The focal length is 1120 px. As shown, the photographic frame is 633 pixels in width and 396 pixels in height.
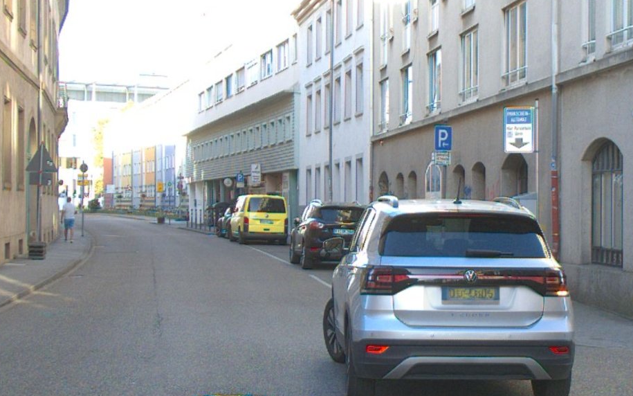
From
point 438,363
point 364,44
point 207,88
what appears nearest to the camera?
point 438,363

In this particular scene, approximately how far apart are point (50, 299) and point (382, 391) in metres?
11.4

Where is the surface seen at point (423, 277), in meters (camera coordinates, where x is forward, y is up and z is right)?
(7.93, -0.54, 0.76)

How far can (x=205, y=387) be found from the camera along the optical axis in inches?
374

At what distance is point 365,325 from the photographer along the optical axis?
7.98 meters

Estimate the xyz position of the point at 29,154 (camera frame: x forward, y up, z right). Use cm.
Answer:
(3336, 121, -843)

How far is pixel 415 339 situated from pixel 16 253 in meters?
24.3

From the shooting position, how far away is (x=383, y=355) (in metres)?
7.95

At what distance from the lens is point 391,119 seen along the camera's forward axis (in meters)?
33.8

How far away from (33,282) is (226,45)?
50104mm

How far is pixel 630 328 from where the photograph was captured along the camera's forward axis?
569 inches

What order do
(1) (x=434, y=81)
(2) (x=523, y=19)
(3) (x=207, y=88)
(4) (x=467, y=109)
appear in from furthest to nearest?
(3) (x=207, y=88) → (1) (x=434, y=81) → (4) (x=467, y=109) → (2) (x=523, y=19)

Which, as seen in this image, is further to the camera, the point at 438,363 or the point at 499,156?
the point at 499,156

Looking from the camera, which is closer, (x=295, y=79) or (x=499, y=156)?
(x=499, y=156)

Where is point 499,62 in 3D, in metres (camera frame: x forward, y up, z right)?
(22.47, 2.60, 3.69)

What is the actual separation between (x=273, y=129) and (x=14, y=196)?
27681 millimetres

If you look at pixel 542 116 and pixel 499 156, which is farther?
pixel 499 156

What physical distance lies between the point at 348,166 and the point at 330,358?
30275 millimetres

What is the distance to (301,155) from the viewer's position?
51.6 meters

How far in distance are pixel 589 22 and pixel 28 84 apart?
20177 mm

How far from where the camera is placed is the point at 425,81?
2902 centimetres

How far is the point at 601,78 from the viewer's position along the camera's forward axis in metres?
17.0

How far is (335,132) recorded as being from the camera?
1714 inches
